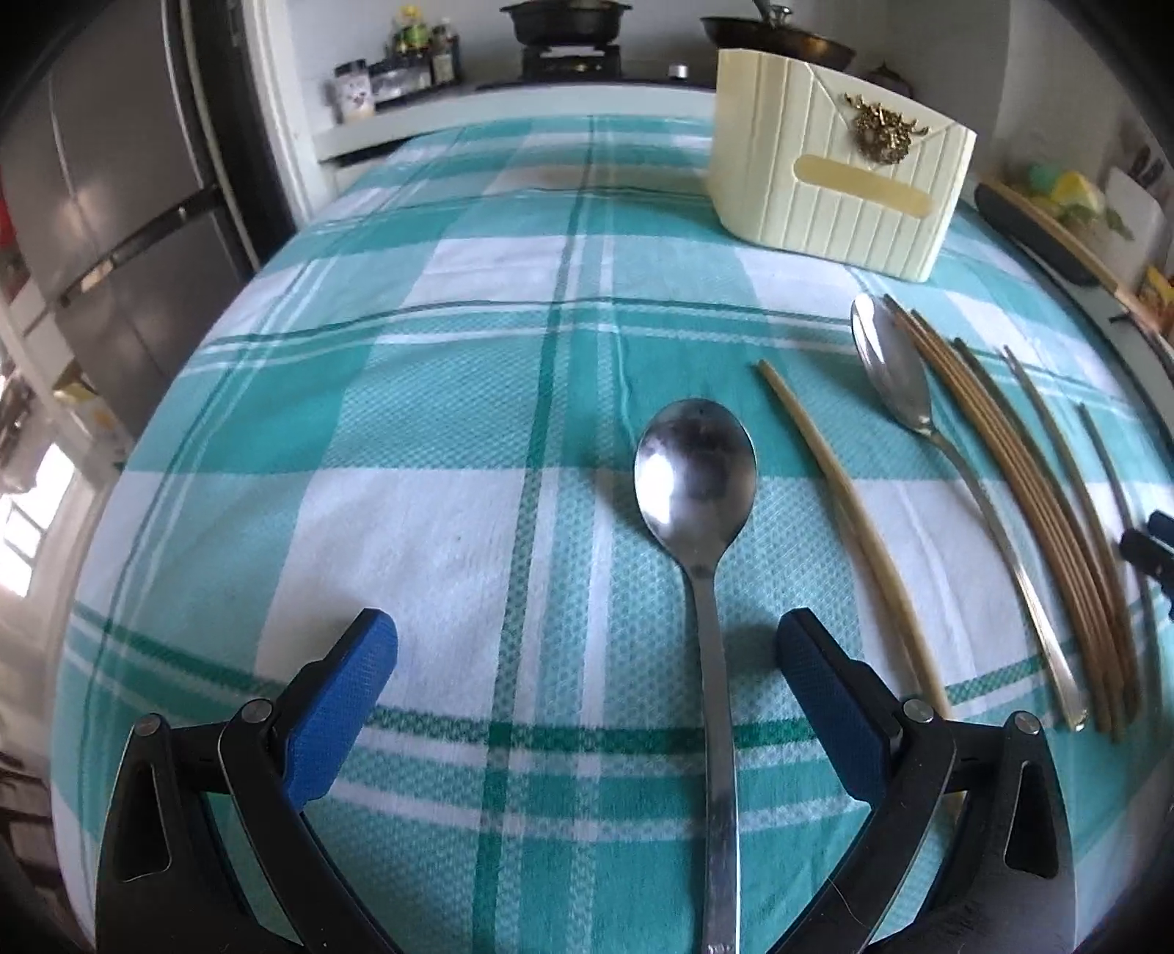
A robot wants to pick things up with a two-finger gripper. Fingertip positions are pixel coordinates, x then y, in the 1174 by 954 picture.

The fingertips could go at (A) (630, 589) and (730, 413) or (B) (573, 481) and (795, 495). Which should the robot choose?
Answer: B

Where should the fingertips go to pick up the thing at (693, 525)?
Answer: [[597, 488], [774, 489]]

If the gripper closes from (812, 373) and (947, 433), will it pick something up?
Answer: No

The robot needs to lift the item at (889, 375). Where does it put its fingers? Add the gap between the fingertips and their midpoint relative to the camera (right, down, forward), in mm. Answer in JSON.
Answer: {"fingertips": [[819, 332], [941, 388]], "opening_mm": 66, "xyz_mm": [133, -56, 163]}

